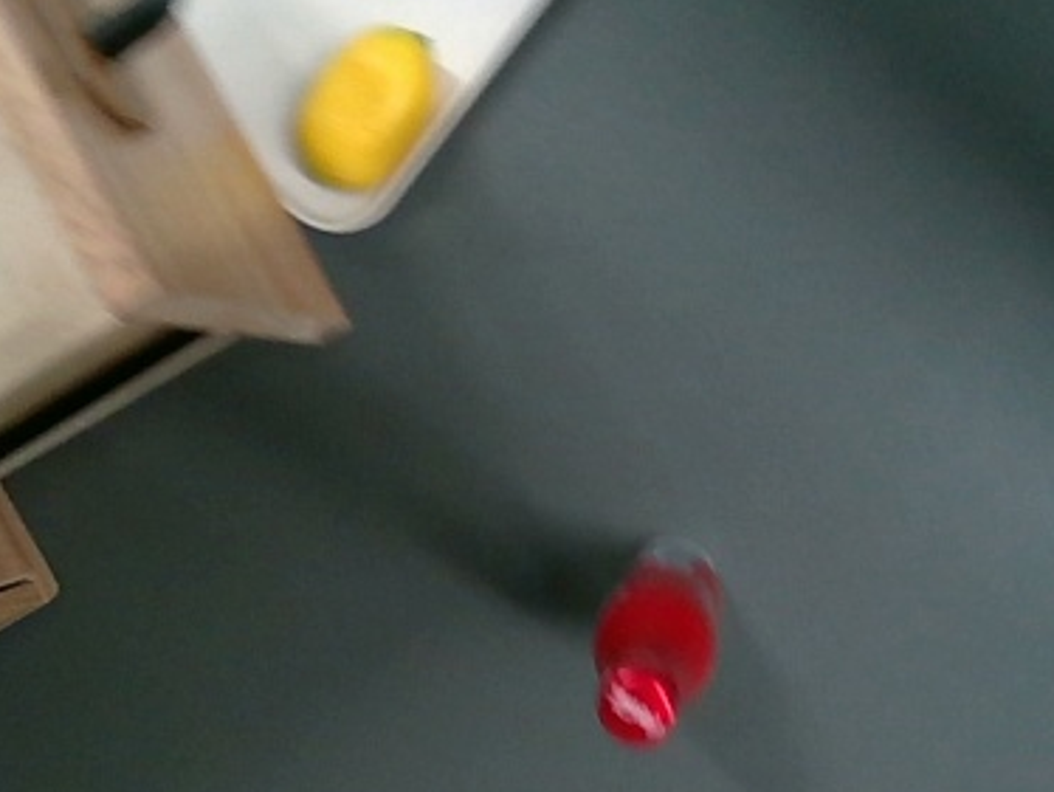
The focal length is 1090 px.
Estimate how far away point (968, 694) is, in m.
0.558
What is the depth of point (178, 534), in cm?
60.2
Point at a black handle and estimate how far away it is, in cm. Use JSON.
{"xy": [125, 26], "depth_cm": 31.4}
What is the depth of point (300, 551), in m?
0.594
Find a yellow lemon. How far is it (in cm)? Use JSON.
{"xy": [370, 100], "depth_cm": 50.0}
